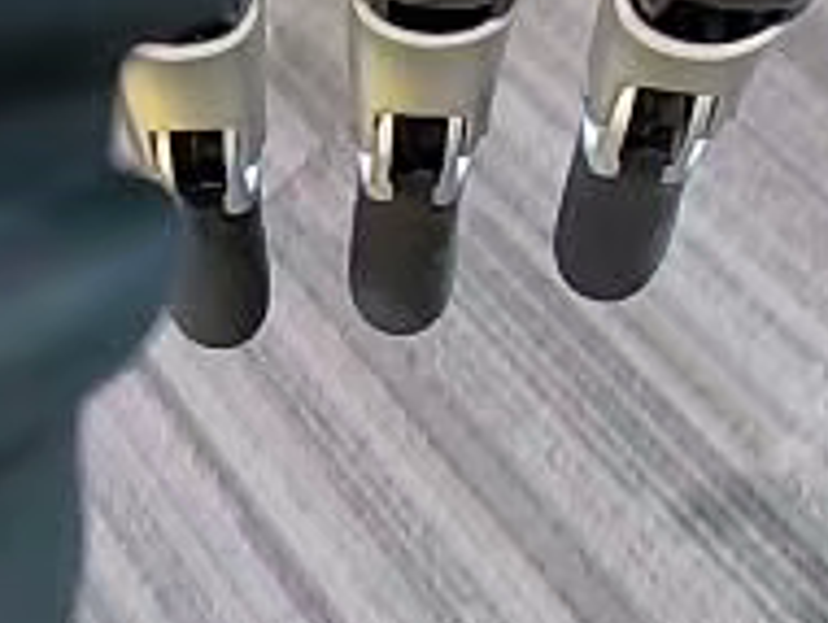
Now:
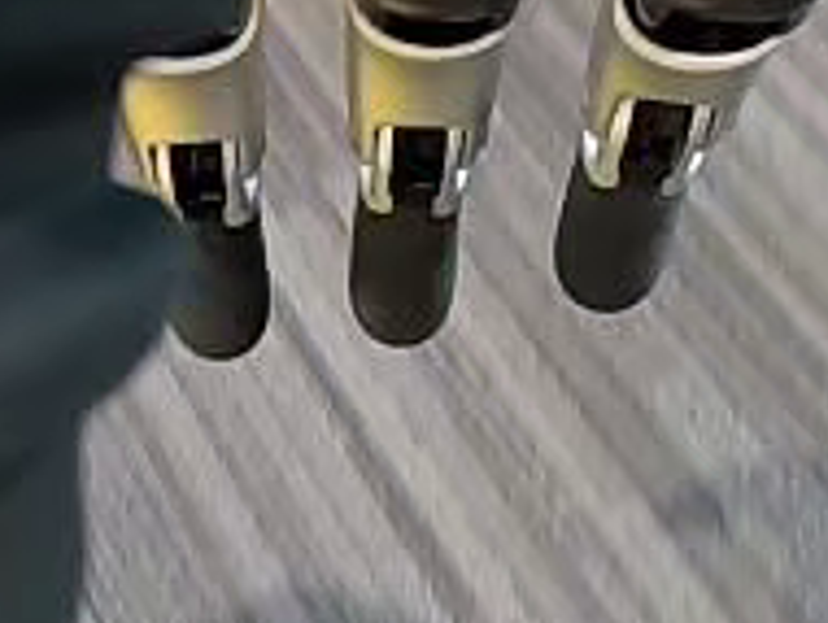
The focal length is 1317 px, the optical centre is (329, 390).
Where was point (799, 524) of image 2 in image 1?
[657, 556]
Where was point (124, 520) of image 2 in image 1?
hidden
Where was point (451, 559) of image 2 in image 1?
[342, 618]
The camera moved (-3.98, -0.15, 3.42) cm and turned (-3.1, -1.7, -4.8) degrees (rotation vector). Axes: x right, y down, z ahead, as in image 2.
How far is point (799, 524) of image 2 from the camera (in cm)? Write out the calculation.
In image 1: (657, 556)
Lens distortion: small
With the camera's turn undone = (657, 556) rotated by (3.1, 1.7, 4.8) degrees = (685, 514)
Disparity in x = 685 - 799 = -114 px
Pixels from centre = 685 - 329 = 356 px
Depth = (focal length * move right - pixels from centre * move ahead) / disparity = (1317 * (-3.98) - 356 * 3.42) / (-114) = (-5241.66 - 1217.52) / (-114) = -6459.18 / (-114) = 56.7 cm
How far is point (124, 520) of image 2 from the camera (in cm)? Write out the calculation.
In image 1: hidden, so can't triangulate
Depth by eye ≈ 70.4 cm
